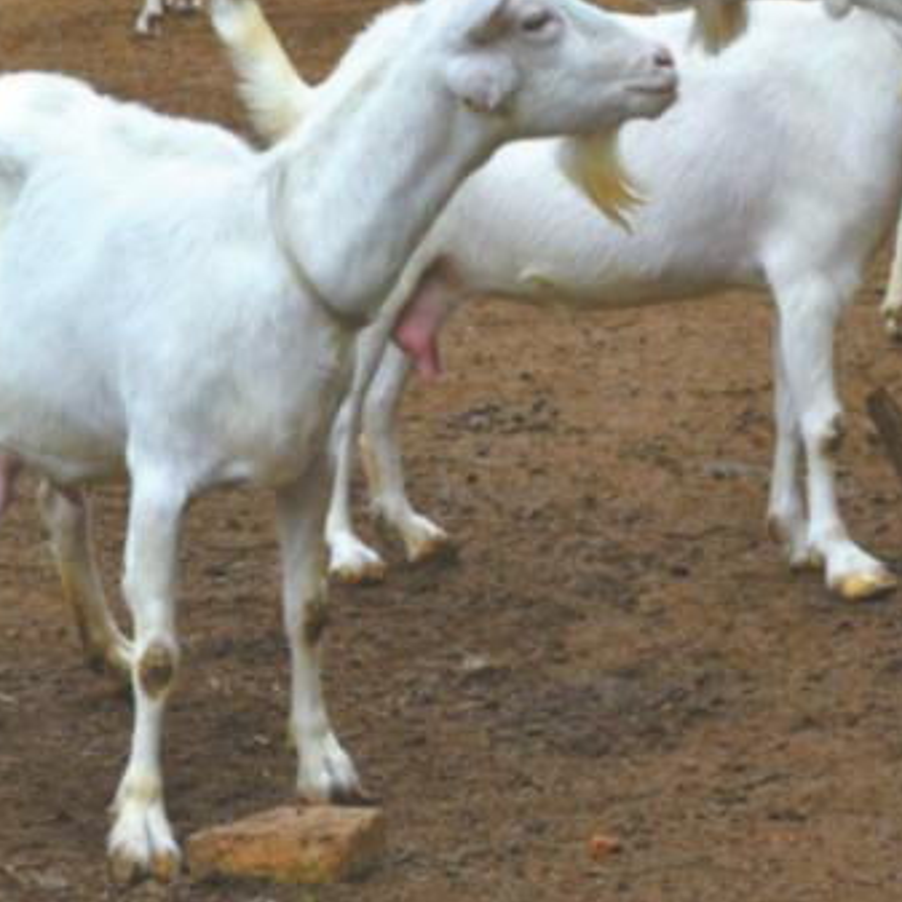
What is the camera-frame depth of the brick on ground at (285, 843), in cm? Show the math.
Edges: (185, 844), (381, 843)
Physical span across the view ≈ 34.9 cm
Span in pixels = √((381 - 185)² + (844 - 843)²) = 196 px
Focal length ≈ 3240 px
Depth = focal length × physical span / span in pixels = 3240 × 34.9 / 196 = 576.9 cm
